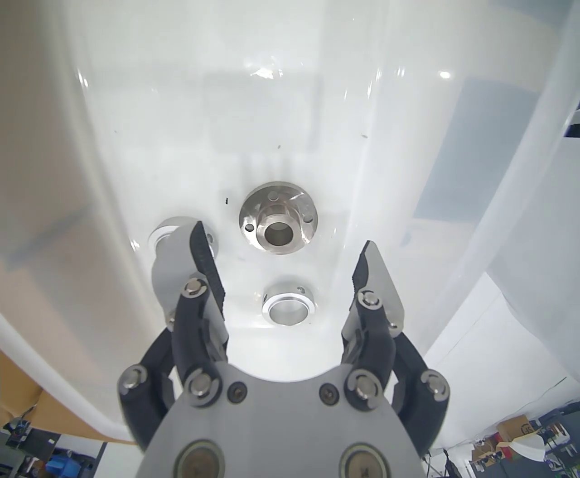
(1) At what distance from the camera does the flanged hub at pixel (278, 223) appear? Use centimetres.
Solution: ~14.4 centimetres
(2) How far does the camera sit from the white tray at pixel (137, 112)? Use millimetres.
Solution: ~124 millimetres
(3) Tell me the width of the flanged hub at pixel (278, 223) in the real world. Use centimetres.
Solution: ~5.4 centimetres
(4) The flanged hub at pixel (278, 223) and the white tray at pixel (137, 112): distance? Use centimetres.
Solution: ~10.8 centimetres
